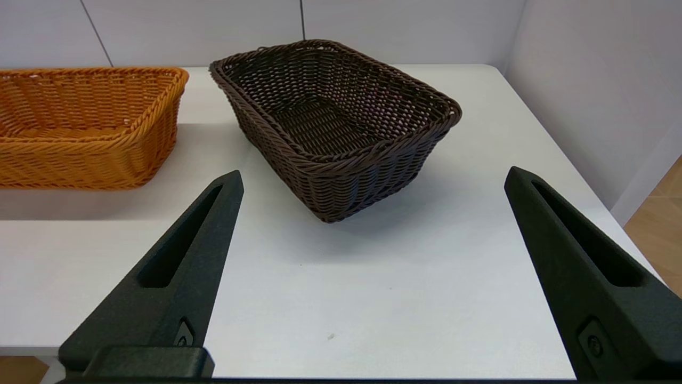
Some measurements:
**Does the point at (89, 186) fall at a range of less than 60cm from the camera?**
yep

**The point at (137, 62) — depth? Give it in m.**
0.738m

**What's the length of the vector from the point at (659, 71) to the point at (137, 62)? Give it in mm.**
872mm

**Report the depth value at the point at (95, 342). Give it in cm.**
6.5cm

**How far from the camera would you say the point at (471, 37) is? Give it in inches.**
26.6in

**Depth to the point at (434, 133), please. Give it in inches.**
13.7in

